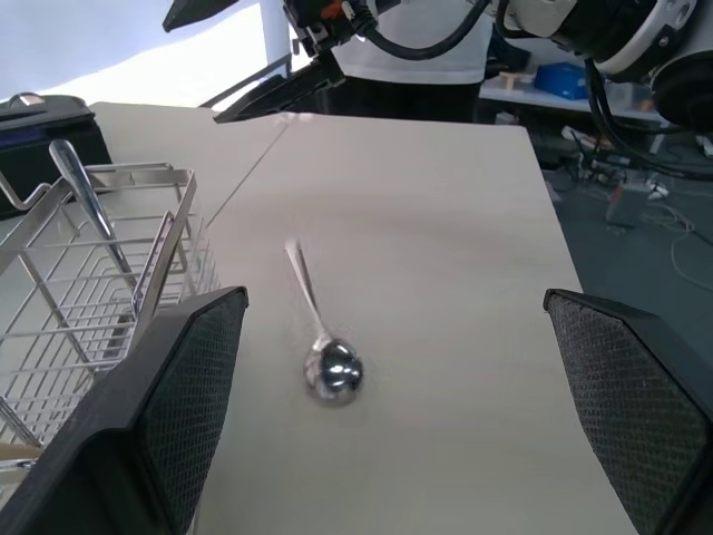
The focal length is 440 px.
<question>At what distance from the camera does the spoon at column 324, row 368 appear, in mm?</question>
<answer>about 319 millimetres</answer>
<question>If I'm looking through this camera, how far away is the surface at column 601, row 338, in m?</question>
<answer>about 0.082 metres</answer>
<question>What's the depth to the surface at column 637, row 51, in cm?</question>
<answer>about 26.1 centimetres</answer>
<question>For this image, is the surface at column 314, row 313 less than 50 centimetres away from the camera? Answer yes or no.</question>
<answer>yes</answer>
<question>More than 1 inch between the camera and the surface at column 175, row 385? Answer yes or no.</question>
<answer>yes</answer>
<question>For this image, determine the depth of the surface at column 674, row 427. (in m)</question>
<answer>about 0.062 metres</answer>
